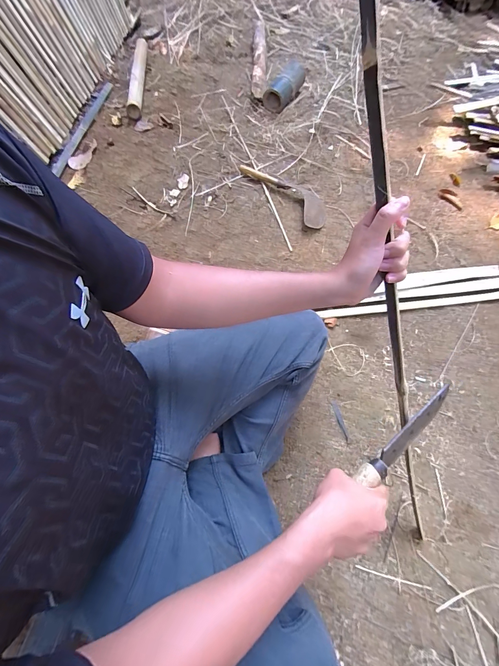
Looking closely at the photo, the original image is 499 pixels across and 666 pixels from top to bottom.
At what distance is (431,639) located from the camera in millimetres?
580

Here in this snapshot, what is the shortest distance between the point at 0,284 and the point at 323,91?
1676mm

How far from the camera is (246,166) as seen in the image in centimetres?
113.6

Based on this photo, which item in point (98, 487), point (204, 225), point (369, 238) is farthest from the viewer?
point (204, 225)

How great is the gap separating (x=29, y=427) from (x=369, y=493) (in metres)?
0.39

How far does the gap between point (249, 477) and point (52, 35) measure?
5.796 ft

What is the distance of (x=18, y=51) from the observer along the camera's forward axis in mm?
1048

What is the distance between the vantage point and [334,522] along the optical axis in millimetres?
356

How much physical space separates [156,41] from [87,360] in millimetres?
2088

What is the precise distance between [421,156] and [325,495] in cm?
139.1

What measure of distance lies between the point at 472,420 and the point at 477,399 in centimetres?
6.0

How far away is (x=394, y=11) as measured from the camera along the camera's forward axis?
1.75m

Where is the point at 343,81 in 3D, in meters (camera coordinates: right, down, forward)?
(0.436, -1.162, 1.395)

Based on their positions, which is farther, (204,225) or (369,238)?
(204,225)

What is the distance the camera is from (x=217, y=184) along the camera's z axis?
3.651 feet

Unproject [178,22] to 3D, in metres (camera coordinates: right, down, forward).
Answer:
(-0.405, -1.758, 1.708)

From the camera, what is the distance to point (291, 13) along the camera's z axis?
171.5 centimetres

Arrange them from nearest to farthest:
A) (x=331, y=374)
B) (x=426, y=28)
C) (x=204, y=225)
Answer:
(x=331, y=374), (x=204, y=225), (x=426, y=28)

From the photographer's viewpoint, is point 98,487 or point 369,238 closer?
point 98,487

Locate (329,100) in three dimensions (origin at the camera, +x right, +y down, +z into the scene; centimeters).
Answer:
(35.6, -103.6, 134.2)

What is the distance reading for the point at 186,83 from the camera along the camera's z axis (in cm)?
141.0

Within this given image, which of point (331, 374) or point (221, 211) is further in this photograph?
point (221, 211)

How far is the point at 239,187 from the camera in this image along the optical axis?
1.10m
